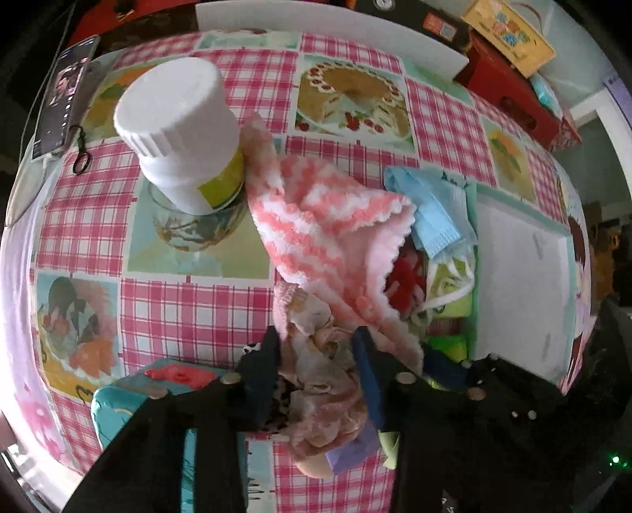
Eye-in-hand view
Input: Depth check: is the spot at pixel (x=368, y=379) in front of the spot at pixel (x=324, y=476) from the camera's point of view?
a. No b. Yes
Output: b.
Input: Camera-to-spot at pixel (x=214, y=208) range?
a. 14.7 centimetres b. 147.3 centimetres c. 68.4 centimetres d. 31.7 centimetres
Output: a.
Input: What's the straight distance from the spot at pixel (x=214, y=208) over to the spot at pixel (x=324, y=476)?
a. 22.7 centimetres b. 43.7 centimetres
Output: a.
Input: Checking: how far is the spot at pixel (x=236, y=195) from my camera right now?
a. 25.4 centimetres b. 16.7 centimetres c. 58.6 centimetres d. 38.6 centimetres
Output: b.
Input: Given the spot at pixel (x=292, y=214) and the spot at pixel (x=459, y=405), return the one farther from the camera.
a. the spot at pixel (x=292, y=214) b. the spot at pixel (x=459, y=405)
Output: a.
